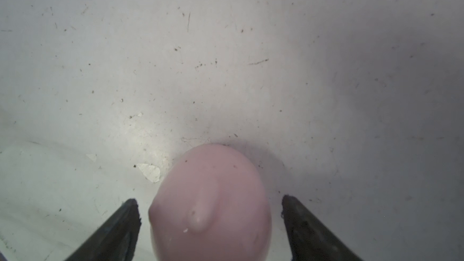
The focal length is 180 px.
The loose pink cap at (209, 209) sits 0.024 meters from the gripper's fingertips.
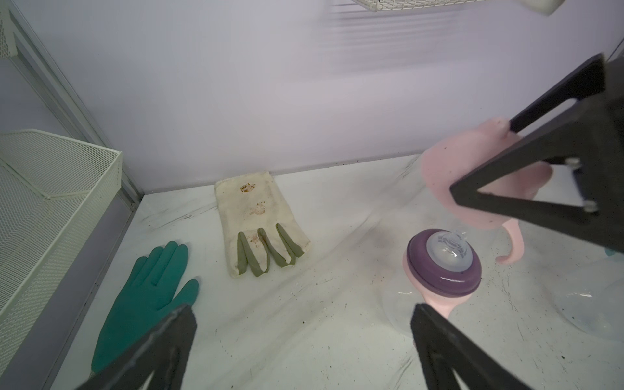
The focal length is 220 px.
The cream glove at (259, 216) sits 0.358 meters from the gripper's fingertips.
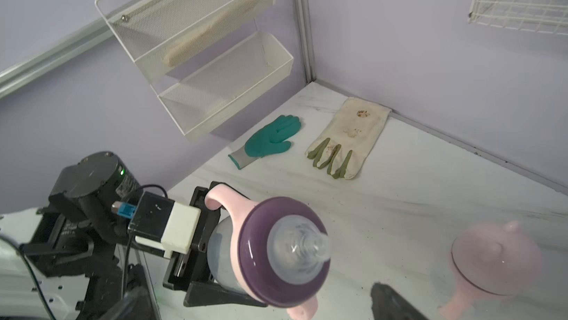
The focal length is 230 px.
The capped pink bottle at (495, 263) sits 0.284 meters from the gripper's fingertips.
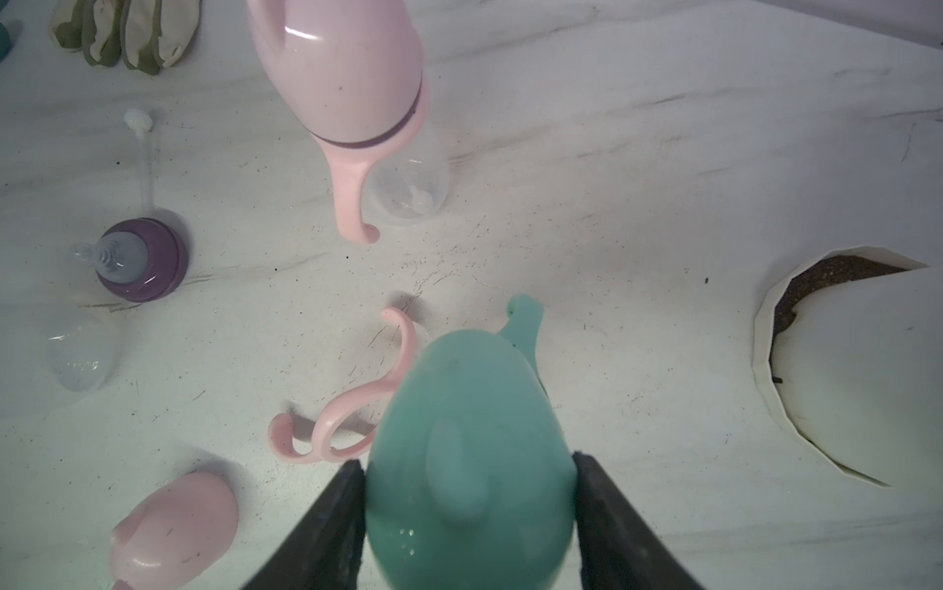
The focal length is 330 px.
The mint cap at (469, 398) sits 0.023 meters from the gripper's fingertips.
